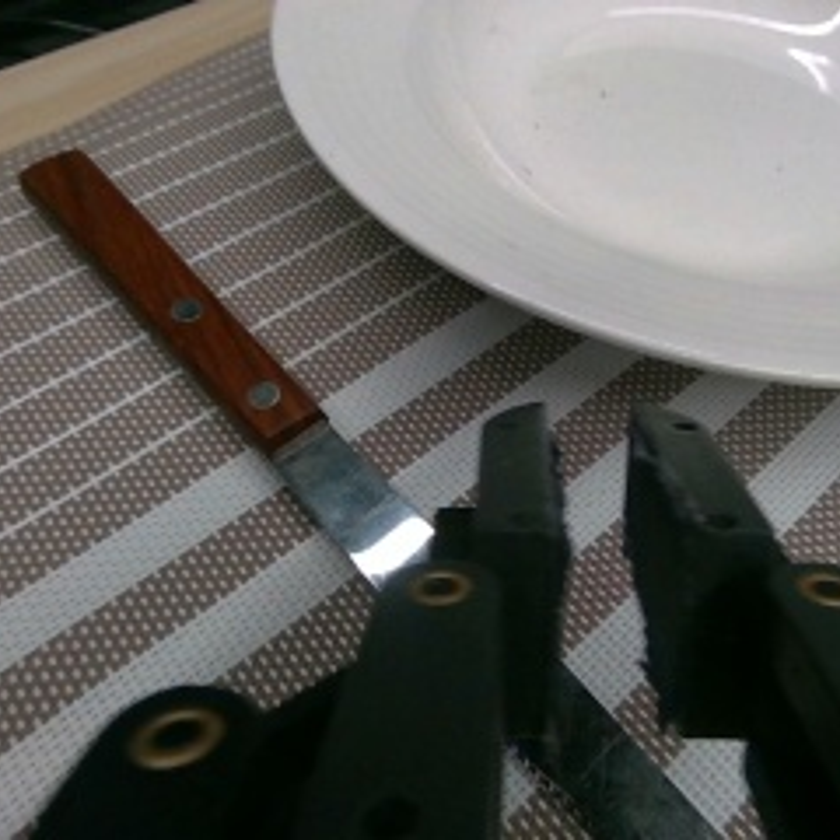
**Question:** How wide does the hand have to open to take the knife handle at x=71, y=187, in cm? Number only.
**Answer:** 1.4

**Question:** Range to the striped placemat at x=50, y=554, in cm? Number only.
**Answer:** 12.9

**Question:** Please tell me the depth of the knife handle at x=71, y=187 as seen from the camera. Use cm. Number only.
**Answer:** 16.6

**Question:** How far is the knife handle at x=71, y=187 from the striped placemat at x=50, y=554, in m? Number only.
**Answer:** 0.085

